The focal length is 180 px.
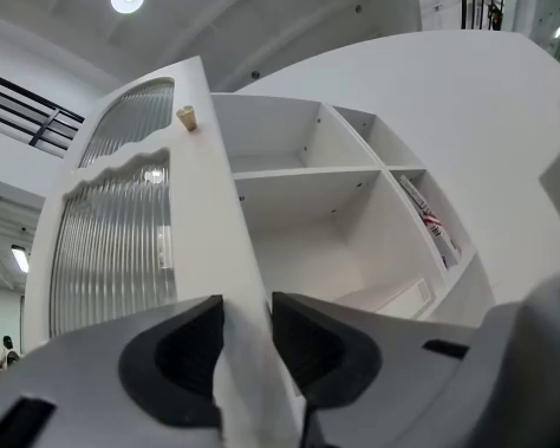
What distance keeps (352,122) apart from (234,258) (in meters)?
0.755

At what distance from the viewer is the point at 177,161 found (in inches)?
5.22

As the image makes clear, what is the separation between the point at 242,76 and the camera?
3.332m

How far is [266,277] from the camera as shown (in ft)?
1.470

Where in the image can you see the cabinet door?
[117,233]

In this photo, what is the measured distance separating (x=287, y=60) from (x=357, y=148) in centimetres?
460.8

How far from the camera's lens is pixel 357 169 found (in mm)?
392

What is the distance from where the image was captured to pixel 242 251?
0.119 m

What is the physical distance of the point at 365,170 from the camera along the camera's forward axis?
0.404 metres

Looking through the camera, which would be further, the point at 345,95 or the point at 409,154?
the point at 345,95

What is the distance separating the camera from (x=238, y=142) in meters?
0.558

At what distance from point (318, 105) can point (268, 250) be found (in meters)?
0.503

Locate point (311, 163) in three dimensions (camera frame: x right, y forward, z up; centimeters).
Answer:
(12.4, 66.6, 22.9)

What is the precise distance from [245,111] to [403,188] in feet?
1.595

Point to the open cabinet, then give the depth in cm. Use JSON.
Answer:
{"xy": [305, 218], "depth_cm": 51.7}

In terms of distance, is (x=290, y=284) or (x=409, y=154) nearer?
(x=290, y=284)

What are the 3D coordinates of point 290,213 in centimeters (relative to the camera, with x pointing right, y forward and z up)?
(2.6, 45.2, 2.7)

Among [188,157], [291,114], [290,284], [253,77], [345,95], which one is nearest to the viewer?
[188,157]

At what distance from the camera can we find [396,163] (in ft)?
2.082
